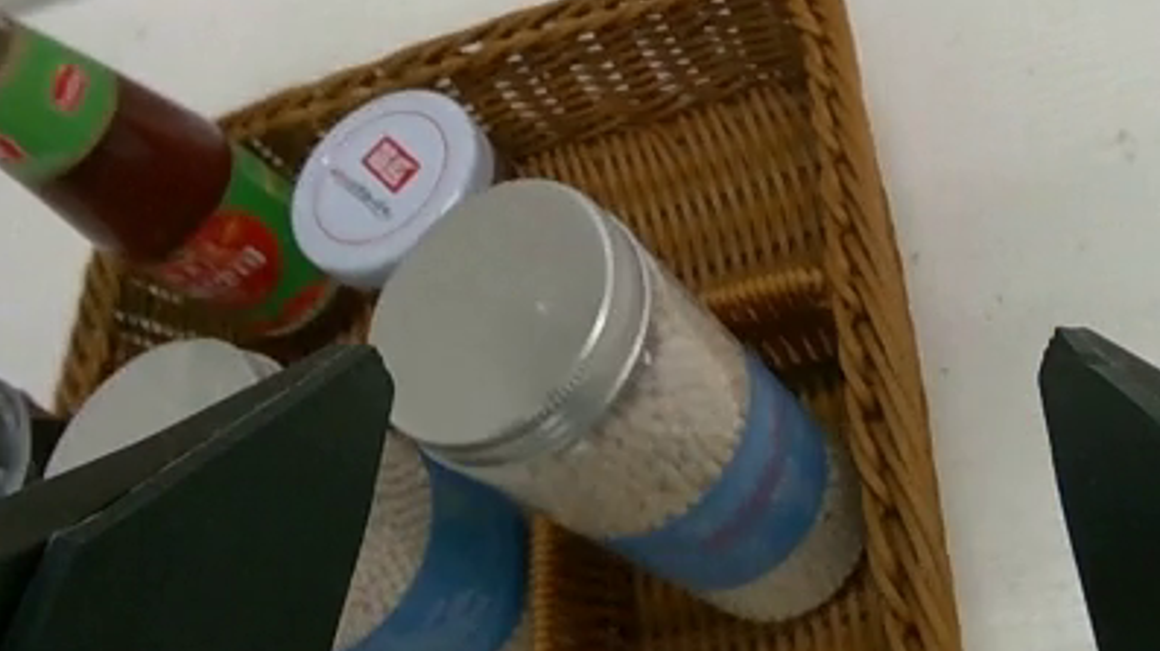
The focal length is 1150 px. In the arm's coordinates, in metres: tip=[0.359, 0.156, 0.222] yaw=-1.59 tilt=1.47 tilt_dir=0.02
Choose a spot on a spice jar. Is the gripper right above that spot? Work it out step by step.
Spice jar: pixel (559, 372)
Where the gripper would land: (955, 622)
Offset right in the picture ≈ -0.050 m
Offset up in the picture ≈ 0.027 m
Picture right, in the arm's axes = (cos(yaw), sin(yaw)) = (cos(-1.59), sin(-1.59)) = (-0.019, -1.000)
Picture up, in the arm's axes = (-sin(yaw), cos(yaw)) = (1.000, -0.019)
Move = offset right × picture right + offset up × picture up = -0.050 × (-0.019, -1.000) + 0.027 × (1.000, -0.019) = (0.028, 0.049) m
Target = tip + move = (0.359, 0.156) + (0.028, 0.049) = (0.387, 0.205) m
Length of the move = √(0.028² + 0.049²) = 0.056 m
Lined up (within 0.02 m)? 0.056 ≥ 0.02, so no
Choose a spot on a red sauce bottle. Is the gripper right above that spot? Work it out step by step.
Red sauce bottle: pixel (118, 159)
Where the gripper would land: (955, 622)
Offset right in the picture ≈ -0.221 m
Offset up in the picture ≈ 0.138 m
Picture right, in the arm's axes = (cos(yaw), sin(yaw)) = (cos(-1.59), sin(-1.59)) = (-0.019, -1.000)
Picture up, in the arm's axes = (-sin(yaw), cos(yaw)) = (1.000, -0.019)
Move = offset right × picture right + offset up × picture up = -0.221 × (-0.019, -1.000) + 0.138 × (1.000, -0.019) = (0.142, 0.218) m
Target = tip + move = (0.359, 0.156) + (0.142, 0.218) = (0.501, 0.374) m
Length of the move = √(0.142² + 0.218²) = 0.260 m
Lined up (within 0.02 m)? 0.260 ≥ 0.02, so no
